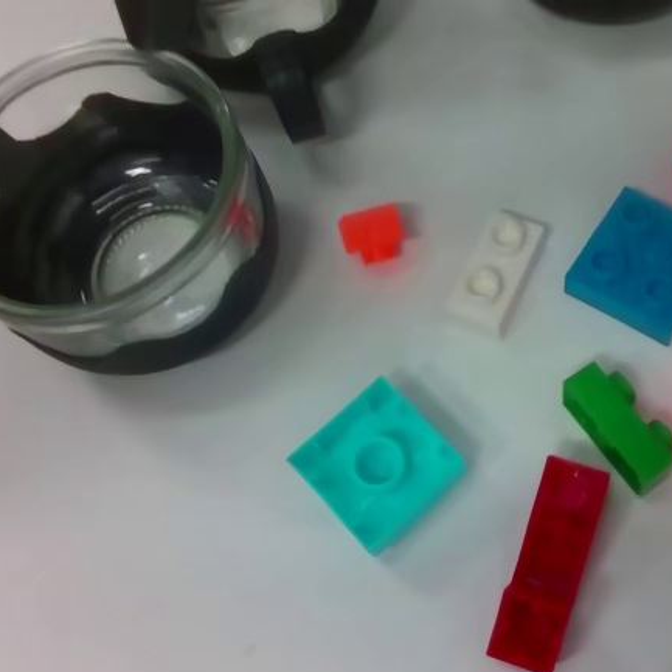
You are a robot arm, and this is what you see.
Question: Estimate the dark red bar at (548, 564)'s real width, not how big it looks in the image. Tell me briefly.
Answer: Just about 0.6 inches.

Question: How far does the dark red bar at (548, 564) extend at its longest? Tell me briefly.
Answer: close to 1.9 inches

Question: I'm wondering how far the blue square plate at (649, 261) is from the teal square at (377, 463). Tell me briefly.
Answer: They're about 3.4 inches apart.

